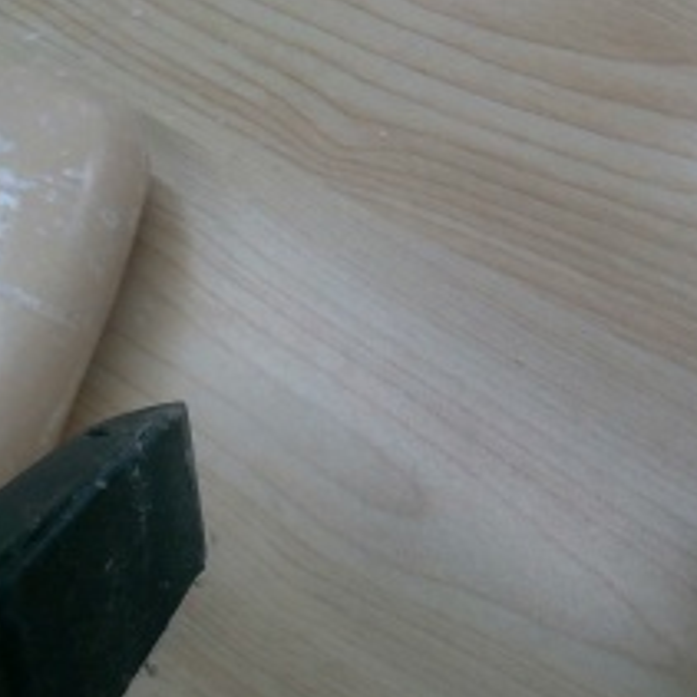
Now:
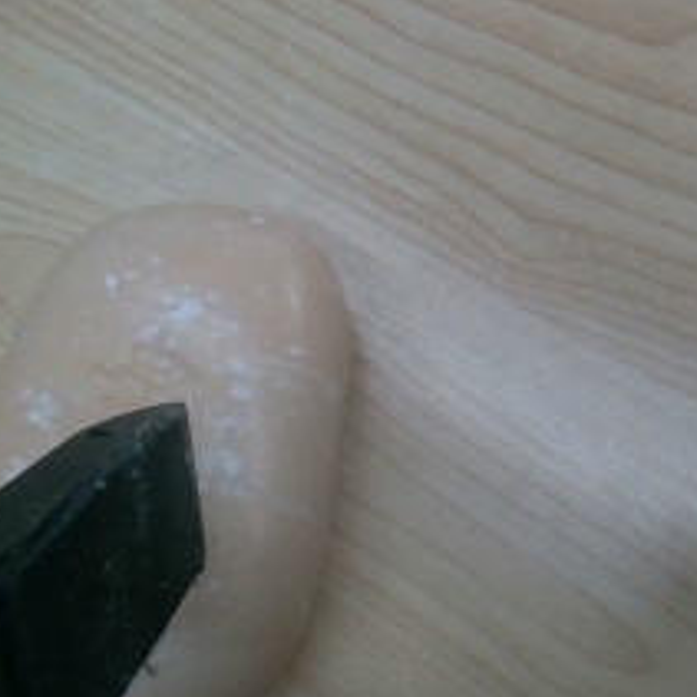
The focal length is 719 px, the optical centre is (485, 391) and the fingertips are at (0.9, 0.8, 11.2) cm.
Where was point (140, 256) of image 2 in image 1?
out of view
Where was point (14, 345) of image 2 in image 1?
out of view
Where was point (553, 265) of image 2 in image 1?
[367, 155]
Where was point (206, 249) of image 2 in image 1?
out of view
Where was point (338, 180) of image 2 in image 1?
[171, 79]
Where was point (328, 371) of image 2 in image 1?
[106, 199]
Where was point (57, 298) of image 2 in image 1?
out of view
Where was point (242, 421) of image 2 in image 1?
[1, 225]
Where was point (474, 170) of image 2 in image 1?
[303, 76]
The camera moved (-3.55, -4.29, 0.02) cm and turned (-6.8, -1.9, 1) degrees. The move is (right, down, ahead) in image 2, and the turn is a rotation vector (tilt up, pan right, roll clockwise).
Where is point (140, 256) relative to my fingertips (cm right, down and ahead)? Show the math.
Match in image 1: out of view, so can't triangulate
Depth by eye ~ 11.8 cm
Right of the camera = (x - centre x) * depth / focal length = (140 - 485) * 11.8 / 719 = -5.7 cm
Down from the camera = (y - centre y) * depth / focal length = (256 - 391) * 11.8 / 719 = -2.2 cm
From the fingertips = (right, down, depth) - fingertips = (-5.7, -2.2, 11.8) - (0.9, 0.8, 11.2) = (-6.6, -3.0, 0.6) cm
Between the fingers? no
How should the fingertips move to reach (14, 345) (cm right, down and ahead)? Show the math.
Match in image 1: out of view, so can't triangulate
Depth by eye ~ 11.9 cm
Right of the camera = (x - centre x) * depth / focal length = (14 - 485) * 11.9 / 719 = -7.8 cm
Down from the camera = (y - centre y) * depth / focal length = (345 - 391) * 11.9 / 719 = -0.8 cm
From the fingertips = (right, down, depth) - fingertips = (-7.8, -0.8, 11.9) - (0.9, 0.8, 11.2) = (-8.7, -1.6, 0.7) cm
Between the fingers? no
